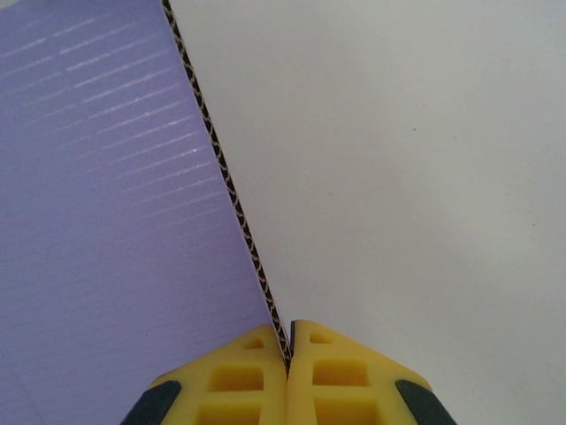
> What distance is the surface at (373, 169) from the camera at?
Options: 215 millimeters | 303 millimeters
215 millimeters
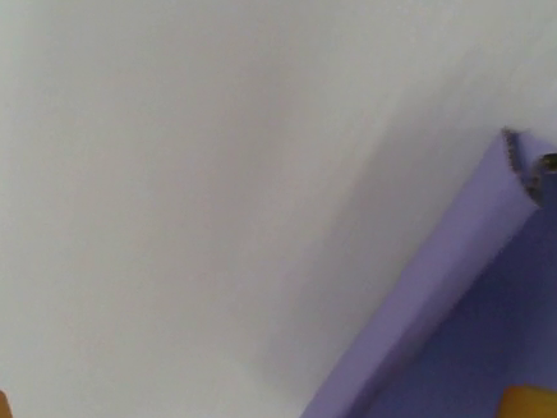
> What distance is the surface at (377, 288) from the camera at?
Options: 140 millimeters | 669 millimeters | 235 millimeters | 397 millimeters
140 millimeters
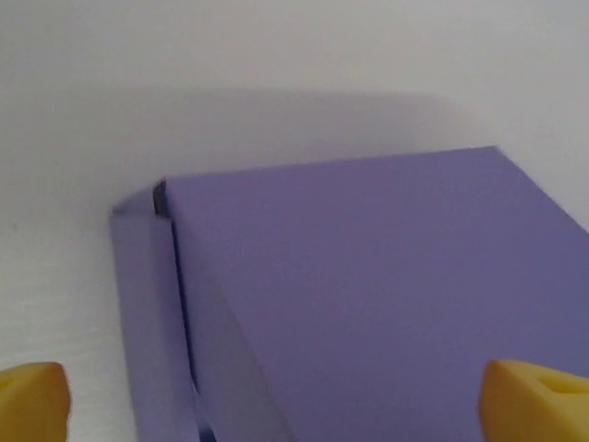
> What distance is the surface at (60, 356) from the camera at?
Options: 320 millimeters | 1303 millimeters | 646 millimeters | 159 millimeters
159 millimeters
